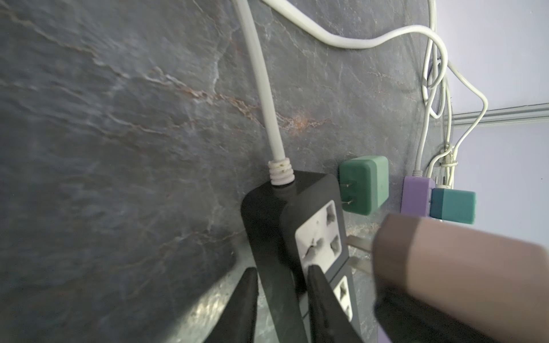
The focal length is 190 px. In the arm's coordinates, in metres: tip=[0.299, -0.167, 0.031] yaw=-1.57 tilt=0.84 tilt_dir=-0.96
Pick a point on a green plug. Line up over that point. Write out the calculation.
Green plug: at (363, 172)
Spot straight below the gripper: (276, 280)
Gap right in the image ~ 0.089 m
Gap up in the image ~ 0.046 m
Image right, in the arm's axes = (cos(yaw), sin(yaw)) = (cos(-1.57), sin(-1.57)) = (0.001, -1.000)
Image up, in the arm's axes = (-sin(yaw), cos(yaw)) = (1.000, 0.001)
Move = gap right * image right + gap up * image up = 0.089 * (0.001, -1.000) + 0.046 * (1.000, 0.001) = (0.046, -0.089) m
Target = tip + move = (0.299, -0.167) + (0.046, -0.089) = (0.345, -0.256) m
Length of the move = sqrt(0.046**2 + (-0.089)**2) = 0.100 m
Lined up to begin with (within 0.02 m)? 0.100 >= 0.02, so no
